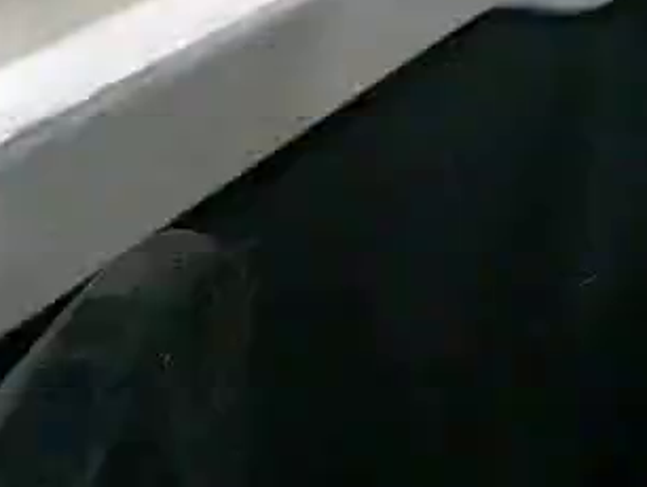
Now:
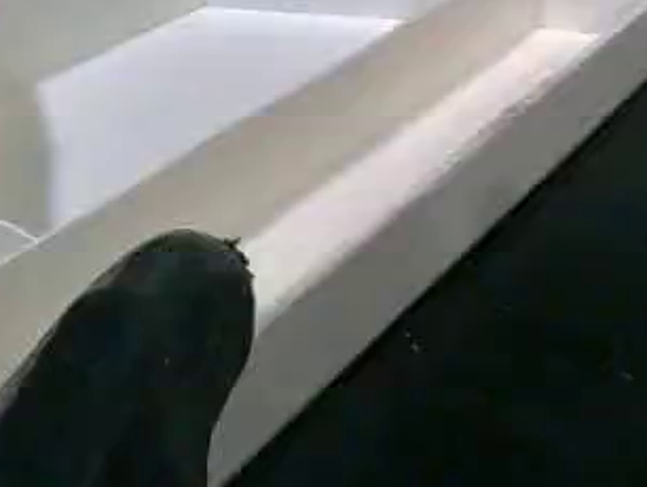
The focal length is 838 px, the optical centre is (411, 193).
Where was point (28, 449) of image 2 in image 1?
on the gripper
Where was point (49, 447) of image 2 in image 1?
on the gripper
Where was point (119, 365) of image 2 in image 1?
on the gripper
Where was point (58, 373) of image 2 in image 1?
on the gripper
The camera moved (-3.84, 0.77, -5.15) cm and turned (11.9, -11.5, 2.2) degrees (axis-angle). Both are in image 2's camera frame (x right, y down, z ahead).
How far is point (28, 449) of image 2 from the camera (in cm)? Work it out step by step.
Same point in image 1: it moves with the camera, so can't triangulate
Depth by eye ≈ 6.4 cm
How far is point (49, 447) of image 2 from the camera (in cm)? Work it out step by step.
Same point in image 1: it moves with the camera, so can't triangulate
Depth by eye ≈ 6.5 cm
